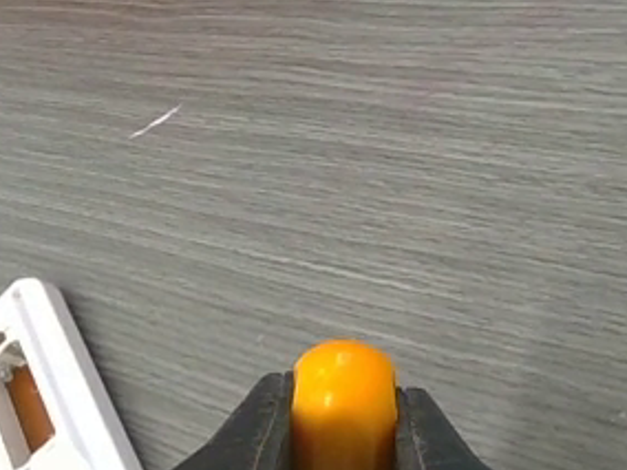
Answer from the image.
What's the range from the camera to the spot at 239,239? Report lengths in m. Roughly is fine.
0.31 metres
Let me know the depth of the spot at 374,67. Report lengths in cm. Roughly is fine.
31 centimetres
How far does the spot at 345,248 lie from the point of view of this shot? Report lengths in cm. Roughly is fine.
29 centimetres
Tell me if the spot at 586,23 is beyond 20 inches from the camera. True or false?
false
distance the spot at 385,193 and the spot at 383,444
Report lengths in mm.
169 millimetres
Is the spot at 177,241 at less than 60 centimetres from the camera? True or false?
true
